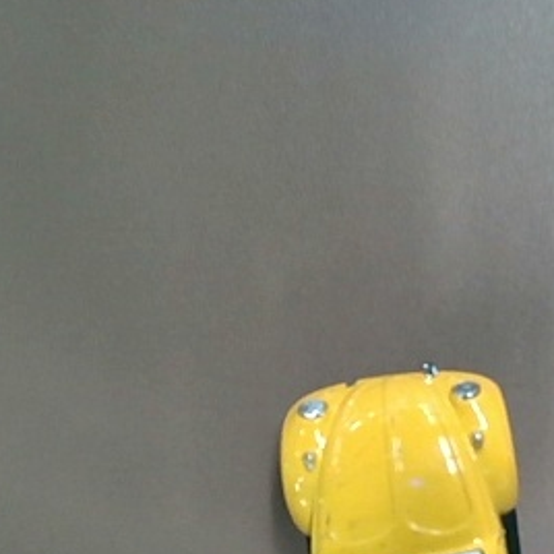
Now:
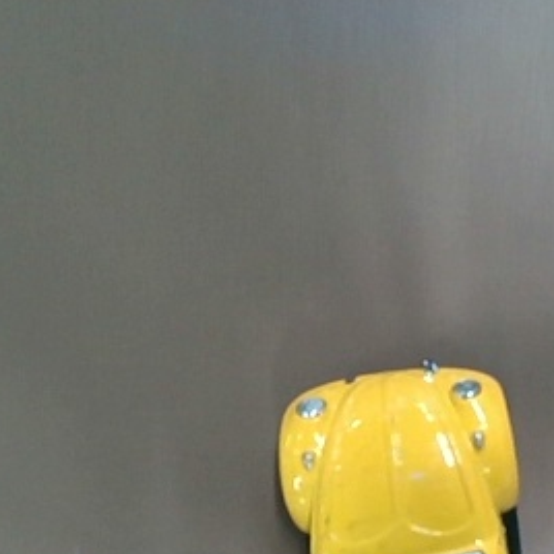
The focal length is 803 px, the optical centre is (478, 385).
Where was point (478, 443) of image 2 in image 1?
moved
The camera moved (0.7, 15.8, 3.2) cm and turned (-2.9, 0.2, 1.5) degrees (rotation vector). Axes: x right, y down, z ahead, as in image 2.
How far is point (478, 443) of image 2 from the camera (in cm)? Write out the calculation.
Same point in image 1: it moved, so can't triangulate
Estimated depth ≈ 15.3 cm
